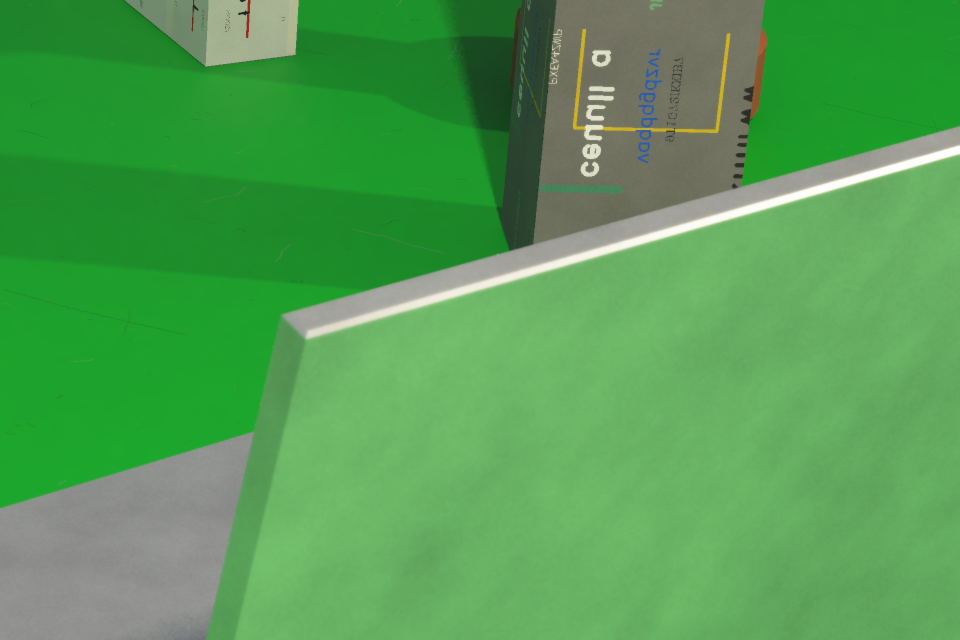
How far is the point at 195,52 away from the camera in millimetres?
1335

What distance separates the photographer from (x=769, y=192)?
0.686 meters

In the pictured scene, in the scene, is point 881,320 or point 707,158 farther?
point 707,158

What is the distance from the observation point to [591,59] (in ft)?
3.661

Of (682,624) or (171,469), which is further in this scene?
(171,469)

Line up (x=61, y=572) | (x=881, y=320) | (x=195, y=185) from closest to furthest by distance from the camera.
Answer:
(x=881, y=320) → (x=61, y=572) → (x=195, y=185)

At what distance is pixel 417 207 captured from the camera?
4.009ft

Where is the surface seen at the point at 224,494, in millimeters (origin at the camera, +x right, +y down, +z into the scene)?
(-77, 52, 990)

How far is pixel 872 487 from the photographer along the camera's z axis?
78.4 centimetres

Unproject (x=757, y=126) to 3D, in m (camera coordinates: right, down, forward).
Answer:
(0.111, -0.077, 1.321)

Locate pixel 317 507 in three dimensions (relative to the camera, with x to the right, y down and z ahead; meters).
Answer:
(-0.032, 0.037, 0.645)

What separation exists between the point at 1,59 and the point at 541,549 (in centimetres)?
66.5

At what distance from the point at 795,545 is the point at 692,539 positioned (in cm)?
4.2

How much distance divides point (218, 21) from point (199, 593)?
17.11 inches

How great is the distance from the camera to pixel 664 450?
71.4cm

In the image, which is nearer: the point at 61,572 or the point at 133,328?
the point at 61,572

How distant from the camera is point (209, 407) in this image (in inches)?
41.94

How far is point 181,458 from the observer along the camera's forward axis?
100.8 centimetres

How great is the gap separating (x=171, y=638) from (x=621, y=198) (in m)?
0.294

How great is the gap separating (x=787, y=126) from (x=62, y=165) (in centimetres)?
29.5

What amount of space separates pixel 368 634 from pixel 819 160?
0.644 m

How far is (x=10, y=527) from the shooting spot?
96.2 cm

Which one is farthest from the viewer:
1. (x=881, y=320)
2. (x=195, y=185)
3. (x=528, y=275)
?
(x=195, y=185)
